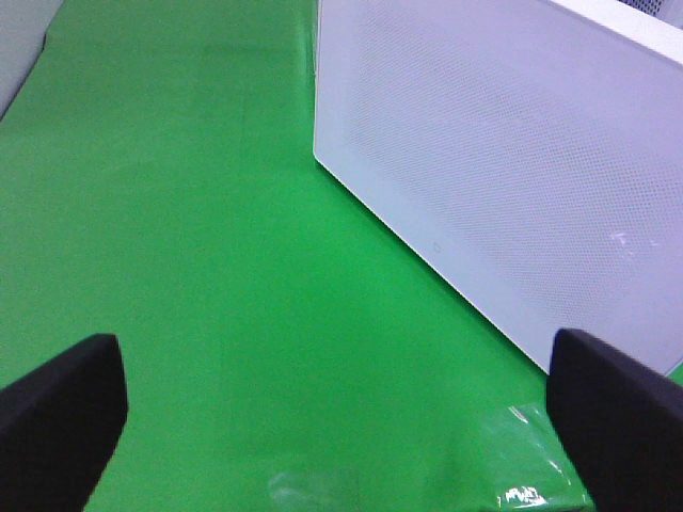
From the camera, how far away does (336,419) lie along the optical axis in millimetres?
364

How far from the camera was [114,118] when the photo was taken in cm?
57.8

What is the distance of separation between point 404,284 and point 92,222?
28.4 centimetres

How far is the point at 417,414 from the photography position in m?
0.368

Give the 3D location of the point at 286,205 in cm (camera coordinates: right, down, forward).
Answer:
(-5.0, -2.6, 50.0)

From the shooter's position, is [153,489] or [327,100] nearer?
[153,489]

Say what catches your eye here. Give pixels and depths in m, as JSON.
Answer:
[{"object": "perforated white microwave door", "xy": [501, 172], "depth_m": 0.339}]

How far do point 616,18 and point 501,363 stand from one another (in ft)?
0.808

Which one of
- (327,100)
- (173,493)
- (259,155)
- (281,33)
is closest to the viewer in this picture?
(173,493)

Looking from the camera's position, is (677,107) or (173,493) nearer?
(677,107)

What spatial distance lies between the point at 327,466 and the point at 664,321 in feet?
0.715

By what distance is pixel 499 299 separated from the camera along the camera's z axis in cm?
39.4

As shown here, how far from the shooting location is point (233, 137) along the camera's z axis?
56.4 cm

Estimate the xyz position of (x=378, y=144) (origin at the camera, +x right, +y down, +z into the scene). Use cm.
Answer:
(3.2, -7.3, 43.6)

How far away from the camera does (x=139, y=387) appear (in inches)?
14.72

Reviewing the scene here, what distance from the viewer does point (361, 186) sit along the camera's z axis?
485 millimetres

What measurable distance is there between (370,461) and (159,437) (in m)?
0.140

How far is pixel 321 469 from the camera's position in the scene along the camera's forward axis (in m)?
0.341
